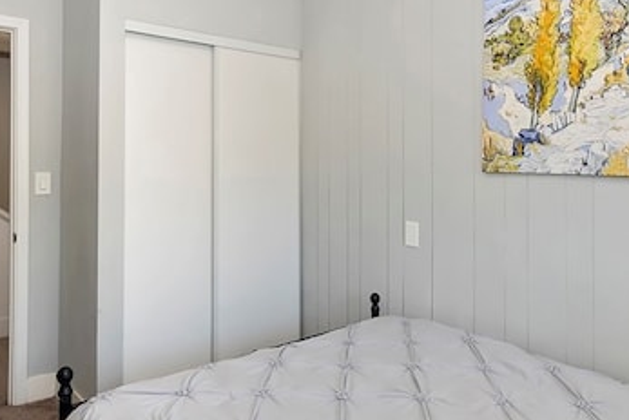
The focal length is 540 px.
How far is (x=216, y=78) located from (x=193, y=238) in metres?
0.91

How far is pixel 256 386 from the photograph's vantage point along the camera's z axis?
1.83 metres

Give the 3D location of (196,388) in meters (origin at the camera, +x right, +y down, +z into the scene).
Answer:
(-0.37, 0.56, 1.79)

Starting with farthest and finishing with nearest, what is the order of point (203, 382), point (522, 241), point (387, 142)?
1. point (387, 142)
2. point (522, 241)
3. point (203, 382)

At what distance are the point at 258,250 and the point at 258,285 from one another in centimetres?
21

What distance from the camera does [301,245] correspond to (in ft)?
11.4

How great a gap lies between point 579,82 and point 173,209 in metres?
2.07

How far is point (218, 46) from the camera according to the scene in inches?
119

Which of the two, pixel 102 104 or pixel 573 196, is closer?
pixel 573 196

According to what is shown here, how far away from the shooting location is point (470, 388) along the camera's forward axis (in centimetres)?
183

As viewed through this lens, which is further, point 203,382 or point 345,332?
point 345,332

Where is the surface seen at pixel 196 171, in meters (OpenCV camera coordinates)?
(-0.66, -0.23, 3.05)

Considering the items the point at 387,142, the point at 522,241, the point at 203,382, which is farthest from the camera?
the point at 387,142

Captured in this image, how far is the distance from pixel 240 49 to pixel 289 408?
2.12 metres

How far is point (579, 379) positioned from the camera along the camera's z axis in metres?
1.88

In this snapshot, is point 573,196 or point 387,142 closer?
point 573,196

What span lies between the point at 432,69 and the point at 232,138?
47.8 inches

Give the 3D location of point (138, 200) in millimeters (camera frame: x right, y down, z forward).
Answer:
(-909, -59, 2834)

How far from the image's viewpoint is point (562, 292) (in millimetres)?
2167

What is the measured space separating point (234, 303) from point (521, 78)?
1.98m

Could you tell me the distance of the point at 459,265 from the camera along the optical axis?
8.32 feet

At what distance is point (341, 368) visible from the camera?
2.00 m

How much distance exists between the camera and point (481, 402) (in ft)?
5.70
